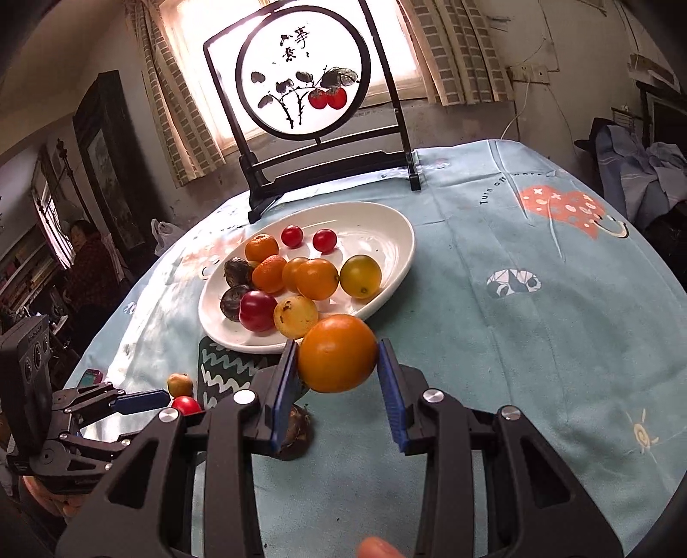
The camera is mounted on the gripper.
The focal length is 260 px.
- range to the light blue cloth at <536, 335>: 150 mm
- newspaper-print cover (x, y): Can't see any newspaper-print cover
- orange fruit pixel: <338, 353>
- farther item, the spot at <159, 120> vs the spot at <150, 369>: The spot at <159, 120>
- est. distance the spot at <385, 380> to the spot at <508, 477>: 60 mm
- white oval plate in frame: Yes
